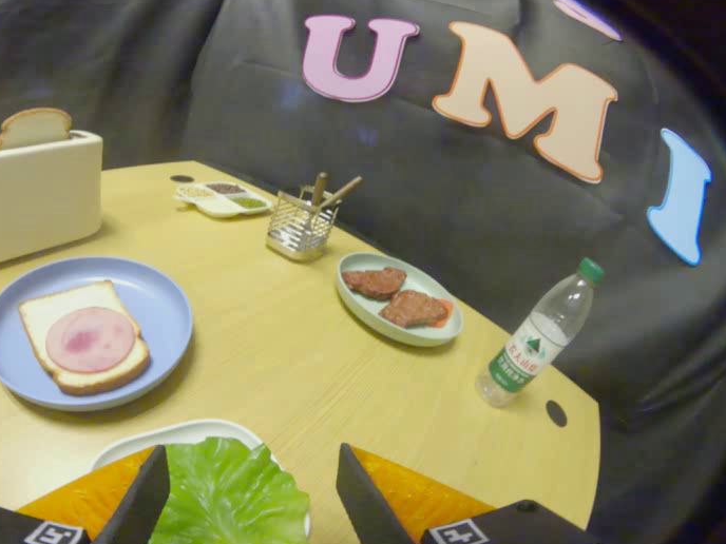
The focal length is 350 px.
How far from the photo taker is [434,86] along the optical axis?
61.5cm

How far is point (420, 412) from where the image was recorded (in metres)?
0.347

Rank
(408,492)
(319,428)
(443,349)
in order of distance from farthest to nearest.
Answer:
(443,349) > (319,428) > (408,492)

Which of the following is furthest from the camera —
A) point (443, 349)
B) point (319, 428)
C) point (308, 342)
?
point (443, 349)

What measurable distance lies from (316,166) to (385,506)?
0.822 m

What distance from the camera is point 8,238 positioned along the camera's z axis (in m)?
0.243

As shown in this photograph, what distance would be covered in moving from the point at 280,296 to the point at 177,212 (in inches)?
11.11

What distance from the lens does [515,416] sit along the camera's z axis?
40.4 cm

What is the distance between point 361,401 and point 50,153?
0.469m

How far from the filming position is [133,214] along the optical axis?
0.477 m

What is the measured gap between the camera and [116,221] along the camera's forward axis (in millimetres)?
439

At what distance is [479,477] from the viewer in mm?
295

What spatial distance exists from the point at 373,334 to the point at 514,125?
533 mm

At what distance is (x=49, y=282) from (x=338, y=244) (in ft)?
1.598

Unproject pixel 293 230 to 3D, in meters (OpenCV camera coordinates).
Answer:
(-0.101, -0.073, 0.510)

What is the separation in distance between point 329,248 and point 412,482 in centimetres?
53.6

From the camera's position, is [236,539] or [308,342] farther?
[308,342]

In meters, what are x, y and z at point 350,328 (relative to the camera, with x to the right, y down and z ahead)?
(-0.014, 0.080, 0.429)

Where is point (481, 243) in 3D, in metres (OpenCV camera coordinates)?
(0.250, -0.074, 0.693)

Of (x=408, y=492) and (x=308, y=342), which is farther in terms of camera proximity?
(x=308, y=342)

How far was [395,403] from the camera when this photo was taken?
1.134 ft

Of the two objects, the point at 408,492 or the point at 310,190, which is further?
the point at 310,190

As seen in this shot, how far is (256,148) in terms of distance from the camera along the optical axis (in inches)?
32.96
